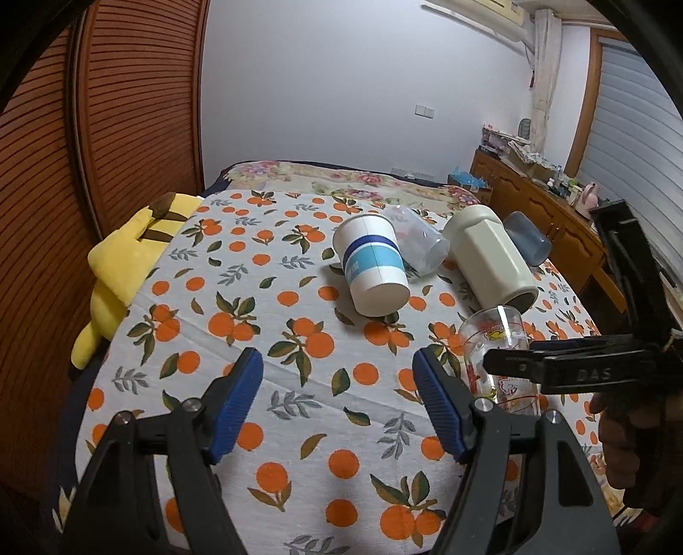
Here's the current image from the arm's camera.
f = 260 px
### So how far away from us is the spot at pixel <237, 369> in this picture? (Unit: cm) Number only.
9.7

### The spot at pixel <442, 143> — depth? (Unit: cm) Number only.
196.1

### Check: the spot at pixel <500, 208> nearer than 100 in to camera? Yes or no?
Yes.

